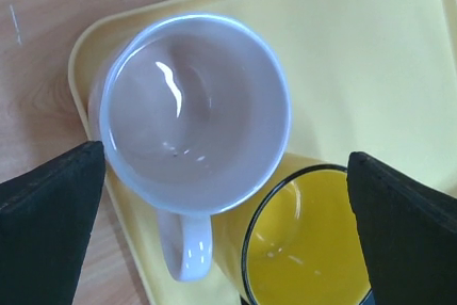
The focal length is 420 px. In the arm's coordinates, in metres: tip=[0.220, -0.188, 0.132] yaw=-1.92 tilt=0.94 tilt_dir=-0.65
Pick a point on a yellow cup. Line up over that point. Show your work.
Yellow cup: at (287, 244)
Where the gripper would land: (154, 133)
Offset right in the image ≈ 0.089 m
Offset up in the image ≈ -0.074 m
Image right, in the arm's axes = (cos(yaw), sin(yaw)) = (cos(-1.92), sin(-1.92)) = (-0.342, -0.940)
Image up, in the arm's axes = (-sin(yaw), cos(yaw)) = (0.940, -0.342)
Move = offset right × image right + offset up × image up = 0.089 × (-0.342, -0.940) + (-0.074) × (0.940, -0.342) = (-0.100, -0.058) m
Target = tip + move = (0.220, -0.188) + (-0.100, -0.058) = (0.120, -0.246) m
Distance to move = √((-0.100)² + (-0.058)²) = 0.116 m
Lined up to begin with (within 0.02 m)? 0.116 ≥ 0.02, so no
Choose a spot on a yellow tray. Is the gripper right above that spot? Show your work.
Yellow tray: at (362, 26)
Where the gripper would land: (154, 133)
Offset right in the image ≈ 0.159 m
Offset up in the image ≈ 0.081 m
Image right, in the arm's axes = (cos(yaw), sin(yaw)) = (cos(-1.92), sin(-1.92)) = (-0.342, -0.940)
Image up, in the arm's axes = (-sin(yaw), cos(yaw)) = (0.940, -0.342)
Move = offset right × image right + offset up × image up = 0.159 × (-0.342, -0.940) + 0.081 × (0.940, -0.342) = (0.022, -0.177) m
Target = tip + move = (0.220, -0.188) + (0.022, -0.177) = (0.242, -0.365) m
Distance to move = √(0.022² + (-0.177)²) = 0.178 m
Lined up (within 0.02 m)? 0.178 ≥ 0.02, so no
